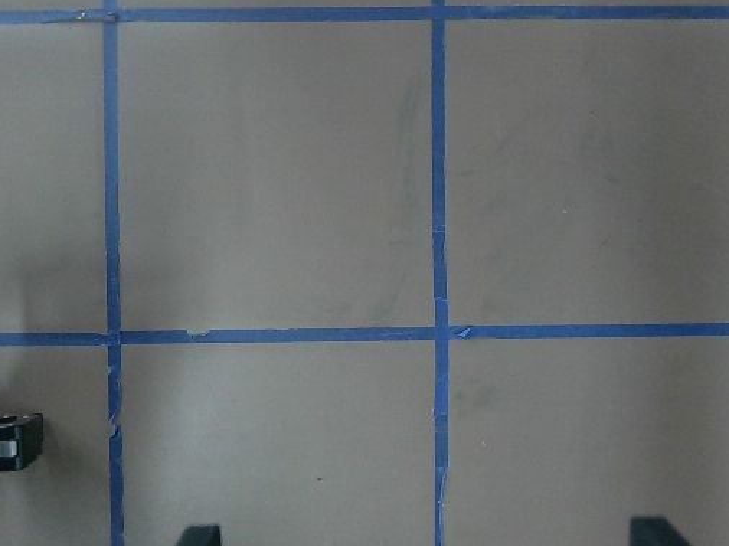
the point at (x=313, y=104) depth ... 0.501 m
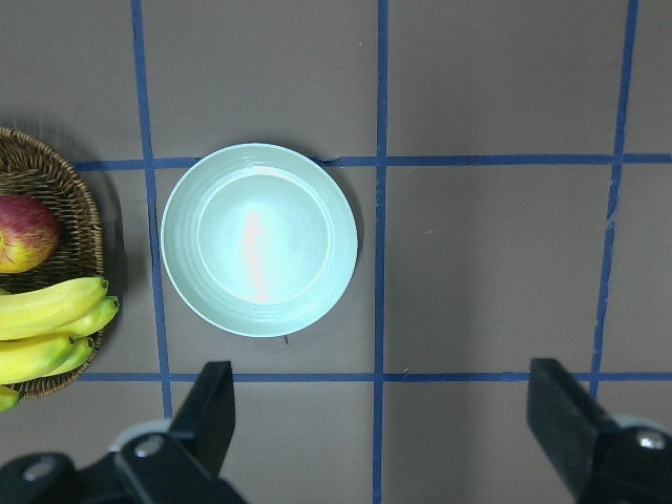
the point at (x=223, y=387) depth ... 0.132 m
